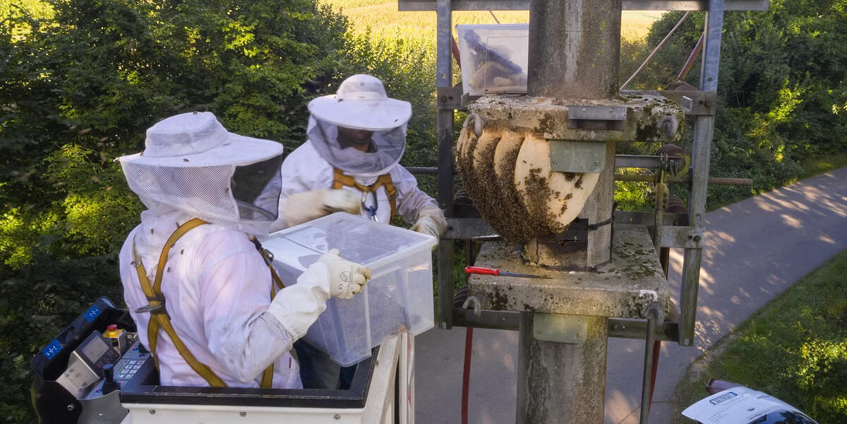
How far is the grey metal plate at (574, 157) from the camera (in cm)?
196.4
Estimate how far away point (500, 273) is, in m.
2.21
